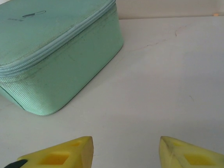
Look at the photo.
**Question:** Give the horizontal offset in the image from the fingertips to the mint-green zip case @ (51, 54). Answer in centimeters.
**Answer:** Left: 8.8 centimeters

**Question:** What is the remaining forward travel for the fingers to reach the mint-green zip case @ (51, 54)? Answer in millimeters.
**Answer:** 110 millimeters

